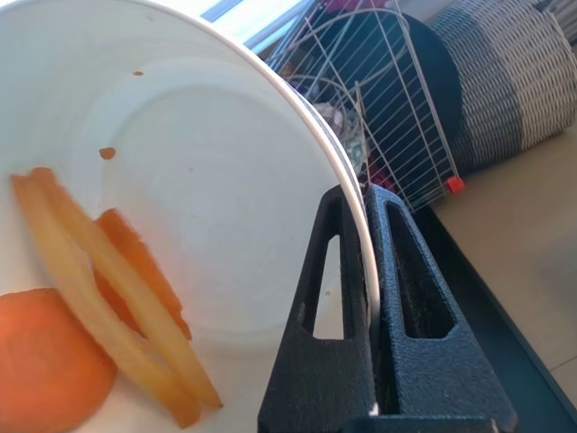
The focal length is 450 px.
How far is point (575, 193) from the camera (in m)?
0.93
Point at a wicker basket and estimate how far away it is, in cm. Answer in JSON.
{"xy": [497, 28], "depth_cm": 96.9}
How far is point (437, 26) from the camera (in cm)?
103.4
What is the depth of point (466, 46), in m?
0.98
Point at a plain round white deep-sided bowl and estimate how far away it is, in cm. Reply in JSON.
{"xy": [84, 72], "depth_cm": 11.7}
